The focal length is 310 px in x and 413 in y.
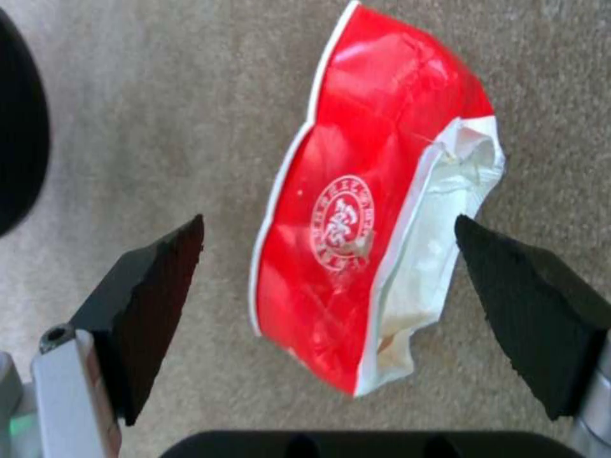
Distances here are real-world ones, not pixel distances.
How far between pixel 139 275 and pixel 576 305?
0.362 feet

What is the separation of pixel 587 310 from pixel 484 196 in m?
0.081

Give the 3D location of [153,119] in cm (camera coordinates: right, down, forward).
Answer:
(-13.1, -7.1, 26.7)

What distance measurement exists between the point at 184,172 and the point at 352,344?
17.8 centimetres

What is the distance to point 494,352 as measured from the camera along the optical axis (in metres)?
0.155

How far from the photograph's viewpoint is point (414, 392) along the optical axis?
17.0cm

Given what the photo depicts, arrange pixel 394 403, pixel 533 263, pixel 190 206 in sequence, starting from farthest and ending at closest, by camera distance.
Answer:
pixel 190 206 → pixel 394 403 → pixel 533 263

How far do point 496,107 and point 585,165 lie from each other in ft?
0.143

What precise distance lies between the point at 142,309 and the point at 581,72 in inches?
7.81

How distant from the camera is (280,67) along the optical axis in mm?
215

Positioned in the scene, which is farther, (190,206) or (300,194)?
(190,206)

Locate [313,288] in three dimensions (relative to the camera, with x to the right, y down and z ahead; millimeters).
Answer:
(5, 23, 163)

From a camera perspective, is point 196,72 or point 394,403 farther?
point 196,72

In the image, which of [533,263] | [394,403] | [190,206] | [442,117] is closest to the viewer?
[533,263]

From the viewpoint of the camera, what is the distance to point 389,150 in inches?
5.66

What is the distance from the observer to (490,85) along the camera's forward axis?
15.9 centimetres

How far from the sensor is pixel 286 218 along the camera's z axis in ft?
0.589

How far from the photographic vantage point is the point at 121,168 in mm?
283

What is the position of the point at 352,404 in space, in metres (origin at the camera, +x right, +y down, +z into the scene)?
(0.028, 0.079, 0.184)

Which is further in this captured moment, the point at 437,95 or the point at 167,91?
the point at 167,91

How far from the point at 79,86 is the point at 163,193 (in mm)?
149

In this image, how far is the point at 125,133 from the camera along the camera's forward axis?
0.923 feet

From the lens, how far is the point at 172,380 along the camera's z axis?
24.5 centimetres
